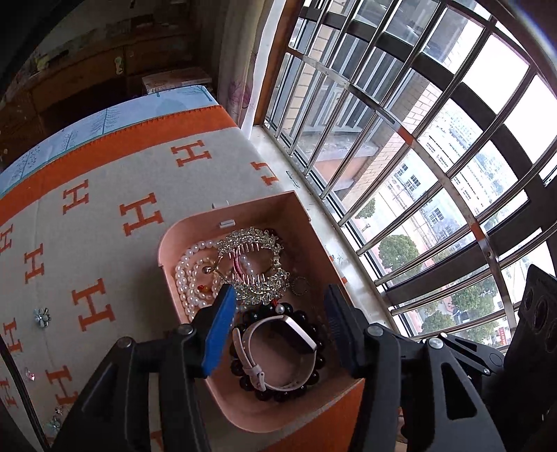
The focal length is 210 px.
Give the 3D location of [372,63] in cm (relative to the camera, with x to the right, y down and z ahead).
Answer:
(24.7, -44.7, 37.8)

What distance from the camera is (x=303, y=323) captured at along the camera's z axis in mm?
176

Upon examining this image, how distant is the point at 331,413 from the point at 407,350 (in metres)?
0.152

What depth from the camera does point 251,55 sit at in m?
0.436

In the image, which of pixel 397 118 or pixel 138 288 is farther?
pixel 397 118

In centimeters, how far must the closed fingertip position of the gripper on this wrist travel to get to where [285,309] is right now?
5.4

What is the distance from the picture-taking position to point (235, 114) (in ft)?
2.013

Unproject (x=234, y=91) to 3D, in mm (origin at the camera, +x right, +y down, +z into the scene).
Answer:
(-130, -445, 542)

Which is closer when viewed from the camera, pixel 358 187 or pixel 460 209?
pixel 460 209

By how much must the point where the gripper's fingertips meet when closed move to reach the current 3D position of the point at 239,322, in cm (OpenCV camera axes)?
(-3.2, 4.0, 4.1)

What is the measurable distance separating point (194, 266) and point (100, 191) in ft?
0.547

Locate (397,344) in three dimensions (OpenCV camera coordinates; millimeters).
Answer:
(45, 41, 63)

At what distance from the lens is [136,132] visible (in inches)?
9.94

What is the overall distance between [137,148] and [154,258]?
0.176 m

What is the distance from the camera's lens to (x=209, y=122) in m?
0.296

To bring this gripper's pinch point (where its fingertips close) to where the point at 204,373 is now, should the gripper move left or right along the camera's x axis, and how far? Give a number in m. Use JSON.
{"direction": "left", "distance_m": 0.026}

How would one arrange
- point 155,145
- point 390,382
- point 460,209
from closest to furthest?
point 390,382 → point 155,145 → point 460,209

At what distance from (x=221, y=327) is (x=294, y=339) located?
0.315 ft

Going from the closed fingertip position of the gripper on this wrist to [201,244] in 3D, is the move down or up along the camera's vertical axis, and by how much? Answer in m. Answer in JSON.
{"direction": "up", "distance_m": 0.027}

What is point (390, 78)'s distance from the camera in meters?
0.366

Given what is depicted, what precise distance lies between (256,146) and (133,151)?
25.78 inches

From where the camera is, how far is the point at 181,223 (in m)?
0.157

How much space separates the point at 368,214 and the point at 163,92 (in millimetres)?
624

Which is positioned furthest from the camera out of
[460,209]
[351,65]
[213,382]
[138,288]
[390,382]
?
[351,65]

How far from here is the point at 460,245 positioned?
0.367 metres

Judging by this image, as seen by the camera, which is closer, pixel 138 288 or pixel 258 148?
pixel 138 288

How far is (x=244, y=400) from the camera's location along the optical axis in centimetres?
13.8
